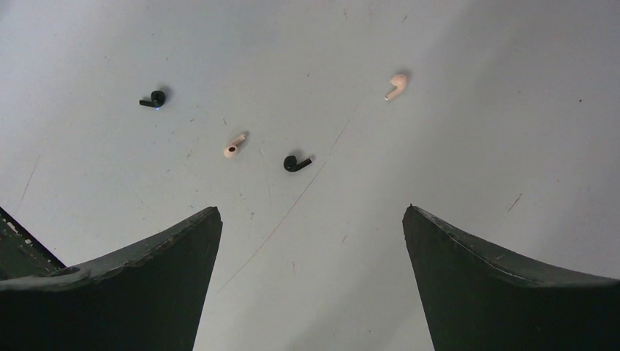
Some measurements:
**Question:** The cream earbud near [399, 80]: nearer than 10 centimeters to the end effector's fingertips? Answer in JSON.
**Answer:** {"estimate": false}

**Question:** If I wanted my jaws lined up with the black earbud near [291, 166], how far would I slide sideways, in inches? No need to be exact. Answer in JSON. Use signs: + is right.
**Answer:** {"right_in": -1}

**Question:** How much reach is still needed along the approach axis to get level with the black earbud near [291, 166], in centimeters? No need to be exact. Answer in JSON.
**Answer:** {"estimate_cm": 15}

